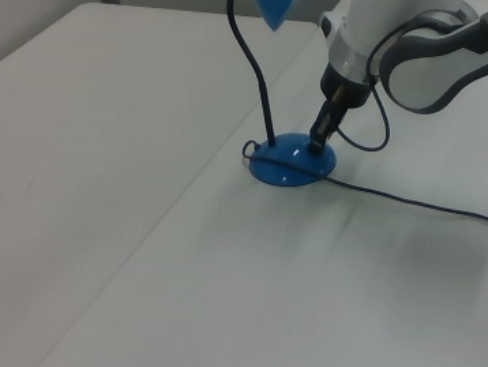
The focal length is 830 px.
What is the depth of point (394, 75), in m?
1.010
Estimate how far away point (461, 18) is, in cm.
105.4
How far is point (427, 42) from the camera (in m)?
0.993
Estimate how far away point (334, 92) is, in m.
1.176
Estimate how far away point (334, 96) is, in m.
1.180
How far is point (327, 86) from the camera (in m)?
1.180
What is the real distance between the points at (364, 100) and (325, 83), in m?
0.062
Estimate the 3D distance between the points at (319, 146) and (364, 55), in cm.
21.2
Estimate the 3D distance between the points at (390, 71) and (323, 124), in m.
0.208
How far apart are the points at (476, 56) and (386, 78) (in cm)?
11.6
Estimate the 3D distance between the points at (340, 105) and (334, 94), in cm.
1.9
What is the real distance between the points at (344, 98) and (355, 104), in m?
0.020
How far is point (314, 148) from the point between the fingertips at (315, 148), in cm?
1.7
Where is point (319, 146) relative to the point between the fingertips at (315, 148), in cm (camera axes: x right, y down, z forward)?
0.6, 0.0, -2.5
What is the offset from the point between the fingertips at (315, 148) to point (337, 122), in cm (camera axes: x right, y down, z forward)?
3.1, -3.3, -7.5
